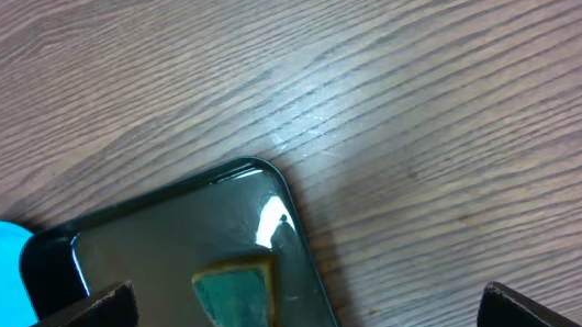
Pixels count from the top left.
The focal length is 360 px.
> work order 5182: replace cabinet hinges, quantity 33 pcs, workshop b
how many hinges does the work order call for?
it calls for 33 pcs.
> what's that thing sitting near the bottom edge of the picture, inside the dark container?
it looks like a sponge with a green top and a yellowish-brown edge.
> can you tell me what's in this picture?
a black tray with a green and yellowish-brown sponge-like block in it sits on a wood-grain surface, with a bright blue object at the left edge and dark gripper tips in the bottom corners.
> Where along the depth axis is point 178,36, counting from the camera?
Its depth is about 10.2 in.
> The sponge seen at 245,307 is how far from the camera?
Maybe 9.2 in.
